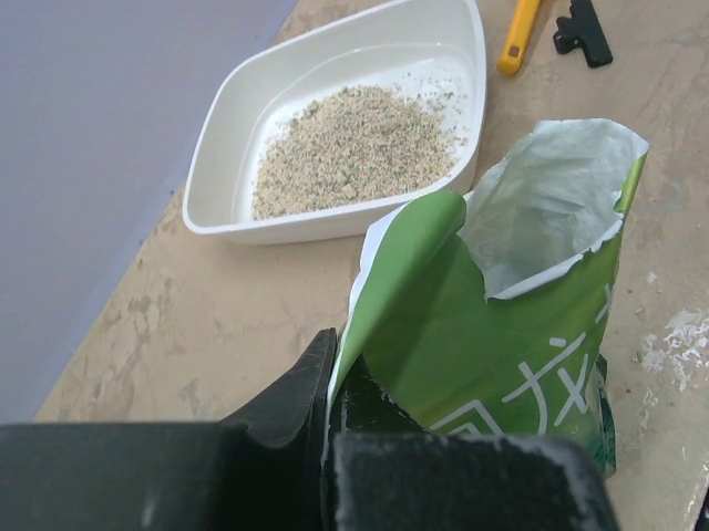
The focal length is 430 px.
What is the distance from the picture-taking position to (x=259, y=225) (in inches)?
17.10

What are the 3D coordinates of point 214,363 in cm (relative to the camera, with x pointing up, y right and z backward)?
(-10.9, -17.1, -49.9)

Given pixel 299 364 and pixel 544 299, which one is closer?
pixel 299 364

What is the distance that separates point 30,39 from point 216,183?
269 millimetres

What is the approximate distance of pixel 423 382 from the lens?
14.6 cm

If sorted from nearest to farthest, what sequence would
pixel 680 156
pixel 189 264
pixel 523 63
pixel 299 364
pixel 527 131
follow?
pixel 299 364, pixel 680 156, pixel 527 131, pixel 523 63, pixel 189 264

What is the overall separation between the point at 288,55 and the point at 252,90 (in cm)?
7.3

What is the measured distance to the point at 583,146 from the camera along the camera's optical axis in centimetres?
17.8

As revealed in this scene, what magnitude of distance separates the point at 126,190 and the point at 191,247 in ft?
0.504

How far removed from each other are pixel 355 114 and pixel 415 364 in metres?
0.430

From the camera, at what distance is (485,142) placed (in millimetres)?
453

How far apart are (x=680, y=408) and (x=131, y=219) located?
70.8 cm

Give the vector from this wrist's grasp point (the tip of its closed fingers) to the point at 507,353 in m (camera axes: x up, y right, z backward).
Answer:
(-0.006, 0.061, -0.006)

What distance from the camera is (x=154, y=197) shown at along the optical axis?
2.232 feet

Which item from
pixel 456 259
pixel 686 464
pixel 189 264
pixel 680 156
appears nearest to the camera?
pixel 456 259

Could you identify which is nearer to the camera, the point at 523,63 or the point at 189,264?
the point at 523,63

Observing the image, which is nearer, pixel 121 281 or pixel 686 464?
pixel 686 464

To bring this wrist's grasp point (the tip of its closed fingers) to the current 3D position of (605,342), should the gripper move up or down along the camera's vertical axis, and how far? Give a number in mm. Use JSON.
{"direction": "down", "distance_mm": 33}

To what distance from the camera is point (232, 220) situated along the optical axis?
0.552 m

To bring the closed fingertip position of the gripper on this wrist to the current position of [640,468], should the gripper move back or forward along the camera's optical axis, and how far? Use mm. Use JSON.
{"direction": "forward", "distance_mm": 144}

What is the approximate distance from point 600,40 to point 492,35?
0.408 feet

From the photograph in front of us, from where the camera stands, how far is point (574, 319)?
6.15 inches

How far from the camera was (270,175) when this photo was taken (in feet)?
1.878

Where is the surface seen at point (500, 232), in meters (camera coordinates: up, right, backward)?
(0.015, 0.059, -0.185)

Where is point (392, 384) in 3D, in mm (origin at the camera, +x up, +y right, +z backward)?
(-38, 10, -142)

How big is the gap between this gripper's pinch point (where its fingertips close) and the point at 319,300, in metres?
0.322

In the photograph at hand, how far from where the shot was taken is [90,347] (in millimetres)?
612
